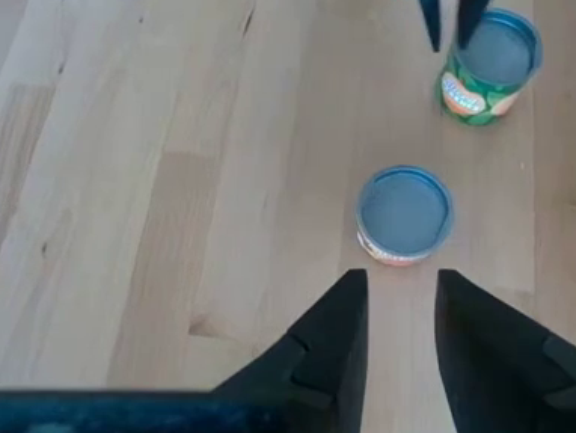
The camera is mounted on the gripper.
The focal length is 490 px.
- Tell the distance of the fingers tips to the can at (490, 68). Answer in centimetres. Return JSON.
- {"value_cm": 26.9}
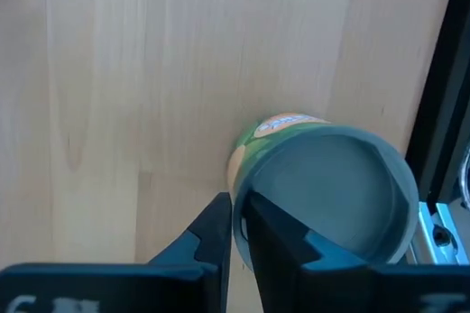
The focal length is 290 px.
- Tell the distance of the fingers tips to the can. Answer in centimetres. Return JSON.
- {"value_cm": 3.9}
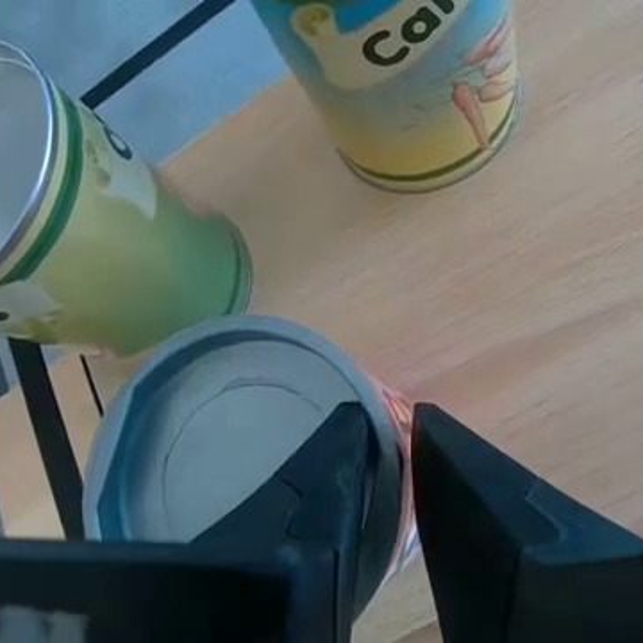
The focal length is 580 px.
- Tell the distance of the fingers tips to the tall can at (9, 229). Answer in centimetres. Return JSON.
- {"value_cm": 9.6}
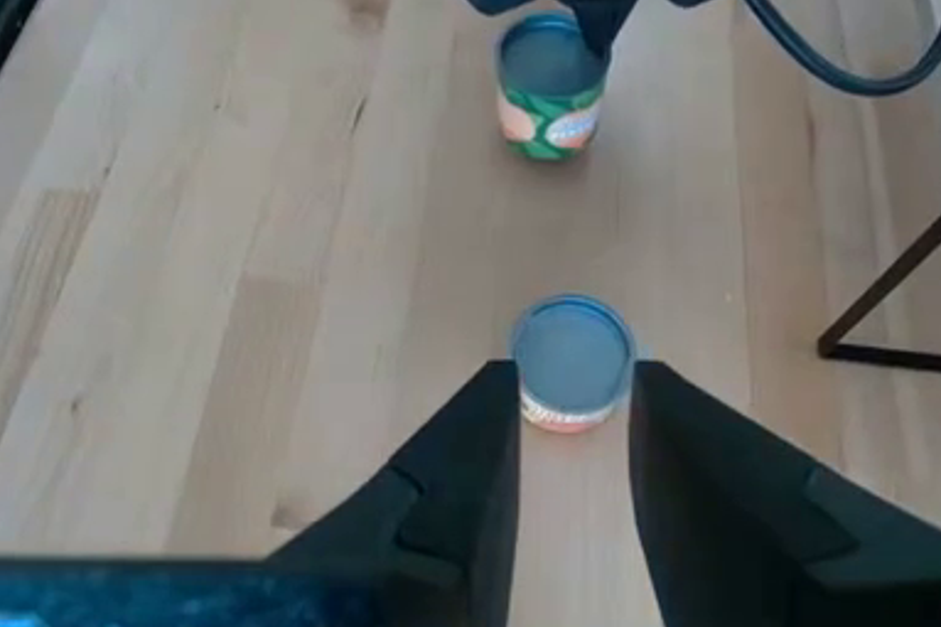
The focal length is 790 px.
- Tell the distance of the fingers tips to the can at (549, 65). Answer in centimetres. Return JSON.
- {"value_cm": 36.3}
